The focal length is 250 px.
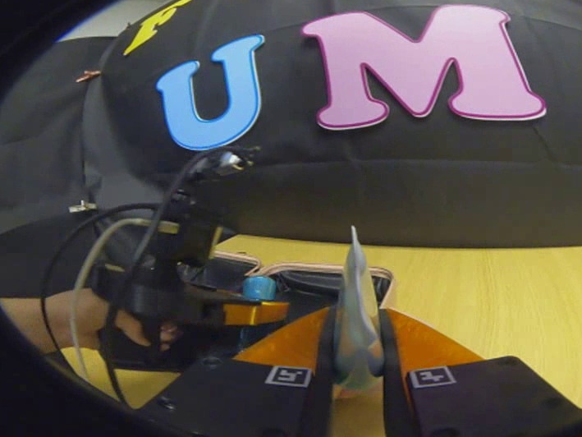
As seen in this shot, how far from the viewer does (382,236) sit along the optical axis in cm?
48.8

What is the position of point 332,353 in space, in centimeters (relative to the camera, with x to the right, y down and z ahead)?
(1.3, 6.3, 8.7)

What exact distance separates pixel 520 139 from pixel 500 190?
0.364 ft

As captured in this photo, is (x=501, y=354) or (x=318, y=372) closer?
(x=318, y=372)

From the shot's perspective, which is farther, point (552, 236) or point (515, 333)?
point (552, 236)

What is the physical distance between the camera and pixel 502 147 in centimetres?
25.7

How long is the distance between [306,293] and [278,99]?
0.390 m

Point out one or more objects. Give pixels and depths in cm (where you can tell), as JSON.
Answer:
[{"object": "pale blue-grey tube", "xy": [355, 305], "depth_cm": 10.2}, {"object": "suitcase", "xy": [297, 271], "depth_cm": 41.0}, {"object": "blue bottle", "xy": [258, 288]}]

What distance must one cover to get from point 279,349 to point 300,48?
1.523ft

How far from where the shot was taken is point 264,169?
1.725ft

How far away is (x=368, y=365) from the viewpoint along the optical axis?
0.251 ft

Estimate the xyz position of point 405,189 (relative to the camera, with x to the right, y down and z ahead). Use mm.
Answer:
(196, -59, 395)

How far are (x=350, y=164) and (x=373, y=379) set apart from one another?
1.302ft

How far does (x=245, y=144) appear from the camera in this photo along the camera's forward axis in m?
0.510

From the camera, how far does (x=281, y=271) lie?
42.1cm

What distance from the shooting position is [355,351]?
0.268ft

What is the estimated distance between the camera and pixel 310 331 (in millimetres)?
109

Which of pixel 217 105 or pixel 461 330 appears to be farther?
pixel 217 105
